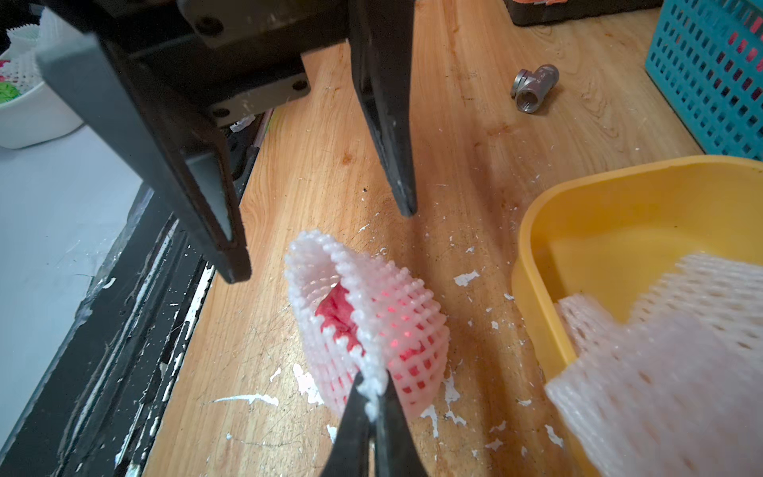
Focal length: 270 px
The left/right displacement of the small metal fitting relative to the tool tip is six inches to the right.
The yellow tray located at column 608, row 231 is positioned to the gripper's right.
